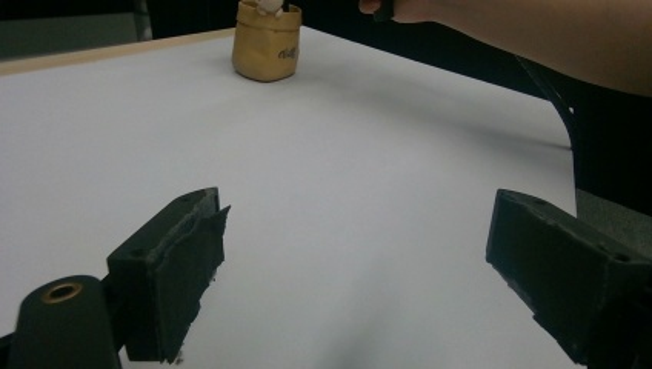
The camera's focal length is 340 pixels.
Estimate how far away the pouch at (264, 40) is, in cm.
39.8
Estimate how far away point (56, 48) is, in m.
1.442
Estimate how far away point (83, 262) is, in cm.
17.4
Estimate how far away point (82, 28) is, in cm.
148.0
